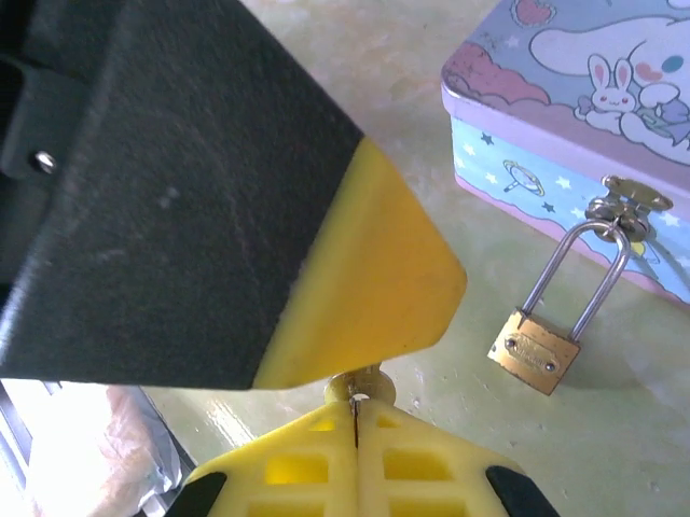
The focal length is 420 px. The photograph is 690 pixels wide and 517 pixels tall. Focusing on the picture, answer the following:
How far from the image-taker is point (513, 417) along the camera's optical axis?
0.18 meters

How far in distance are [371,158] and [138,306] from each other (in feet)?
0.11

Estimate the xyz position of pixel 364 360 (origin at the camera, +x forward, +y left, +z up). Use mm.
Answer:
(65, -3, -16)

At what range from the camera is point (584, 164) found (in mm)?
146

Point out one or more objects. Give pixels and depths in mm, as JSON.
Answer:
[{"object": "cartoon tin", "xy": [561, 108], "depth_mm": 151}, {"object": "key", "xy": [363, 383], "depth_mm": 96}]

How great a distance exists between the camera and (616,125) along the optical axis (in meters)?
0.14

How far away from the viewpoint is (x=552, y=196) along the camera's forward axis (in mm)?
180

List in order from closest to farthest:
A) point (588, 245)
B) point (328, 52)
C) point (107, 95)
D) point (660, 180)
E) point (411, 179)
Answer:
1. point (107, 95)
2. point (660, 180)
3. point (588, 245)
4. point (411, 179)
5. point (328, 52)

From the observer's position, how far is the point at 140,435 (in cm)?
21.2

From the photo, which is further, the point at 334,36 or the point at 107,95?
the point at 334,36

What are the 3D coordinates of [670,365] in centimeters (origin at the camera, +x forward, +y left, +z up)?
(17.4, -13.5, -4.5)

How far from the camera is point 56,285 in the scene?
0.05 m

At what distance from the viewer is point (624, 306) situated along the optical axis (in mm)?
188

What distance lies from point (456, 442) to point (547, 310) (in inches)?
5.71

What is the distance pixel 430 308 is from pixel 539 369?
125 millimetres

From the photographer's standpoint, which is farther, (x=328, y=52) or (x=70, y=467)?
(x=328, y=52)

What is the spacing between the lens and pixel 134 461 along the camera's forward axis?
203 mm

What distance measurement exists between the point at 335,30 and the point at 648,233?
25.4 cm
